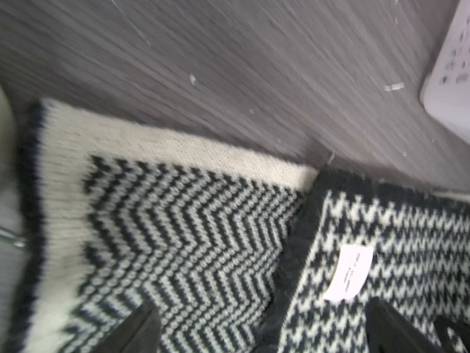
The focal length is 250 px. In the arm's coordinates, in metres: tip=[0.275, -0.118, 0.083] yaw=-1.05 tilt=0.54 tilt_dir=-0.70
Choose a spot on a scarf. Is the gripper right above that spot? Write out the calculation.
Scarf: pixel (189, 238)
Going straight down, the gripper lands at: (203, 238)
Error right in the image ≈ -0.008 m
Error up in the image ≈ 0.001 m
Image right, in the arm's axes = (cos(yaw), sin(yaw)) = (cos(-1.05), sin(-1.05)) = (0.498, -0.867)
Image up, in the arm's axes = (-sin(yaw), cos(yaw)) = (0.867, 0.498)
Move = error right × image right + error up × image up = -0.008 × (0.498, -0.867) + 0.001 × (0.867, 0.498) = (-0.003, 0.007) m
New position = tip + move = (0.275, -0.118) + (-0.003, 0.007) = (0.272, -0.111) m
Distance to move = √((-0.003)² + 0.007²) = 0.008 m
Lined up (within 0.02 m)? 0.008 < 0.02, so yes
